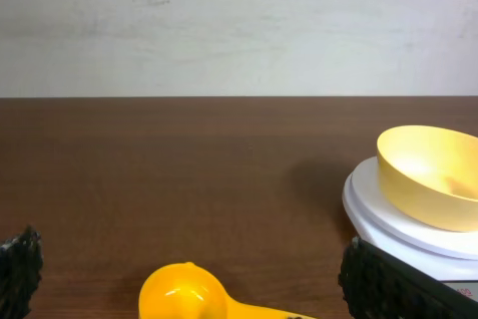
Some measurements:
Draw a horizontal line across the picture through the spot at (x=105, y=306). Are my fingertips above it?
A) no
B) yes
B)
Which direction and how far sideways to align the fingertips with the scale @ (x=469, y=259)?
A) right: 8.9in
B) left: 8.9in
A)
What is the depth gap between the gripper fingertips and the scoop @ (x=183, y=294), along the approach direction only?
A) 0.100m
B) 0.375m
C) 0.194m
A)
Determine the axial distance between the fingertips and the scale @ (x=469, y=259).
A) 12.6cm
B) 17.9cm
A)
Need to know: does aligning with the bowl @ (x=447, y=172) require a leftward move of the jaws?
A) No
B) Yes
A)
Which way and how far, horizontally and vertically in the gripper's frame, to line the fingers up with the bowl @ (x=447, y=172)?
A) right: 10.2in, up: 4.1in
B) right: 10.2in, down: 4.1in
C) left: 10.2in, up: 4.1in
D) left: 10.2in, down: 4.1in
B)
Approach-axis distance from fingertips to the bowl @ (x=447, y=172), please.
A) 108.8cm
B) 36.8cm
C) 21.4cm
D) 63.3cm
C)
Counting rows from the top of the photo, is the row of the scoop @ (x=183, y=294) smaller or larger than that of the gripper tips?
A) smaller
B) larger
B)
